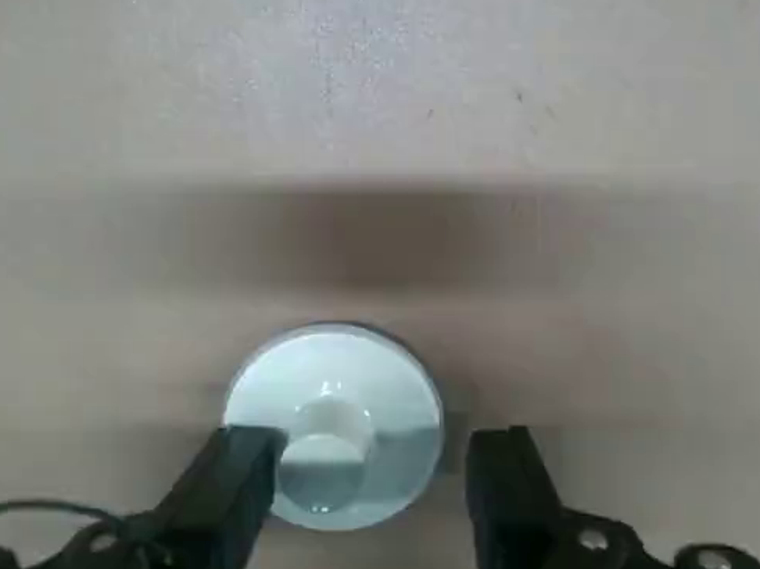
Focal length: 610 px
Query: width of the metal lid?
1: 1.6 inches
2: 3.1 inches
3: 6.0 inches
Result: 1
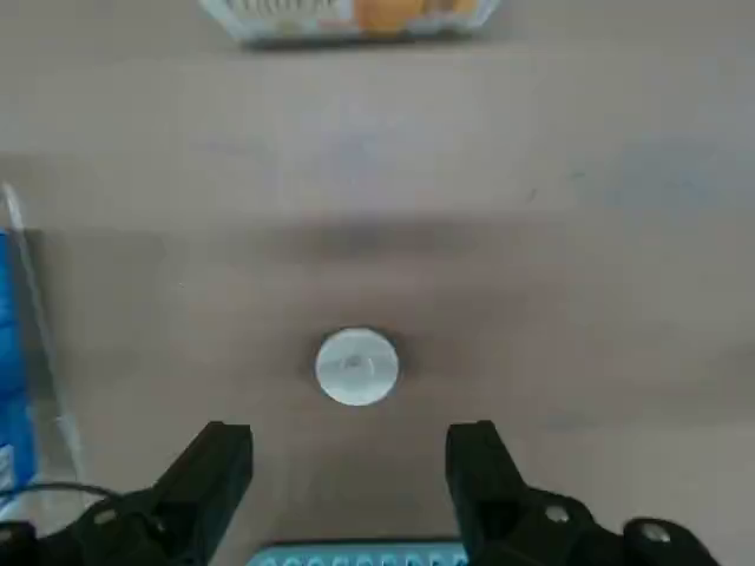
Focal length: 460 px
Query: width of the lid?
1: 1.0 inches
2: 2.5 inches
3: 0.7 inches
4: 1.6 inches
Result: 2
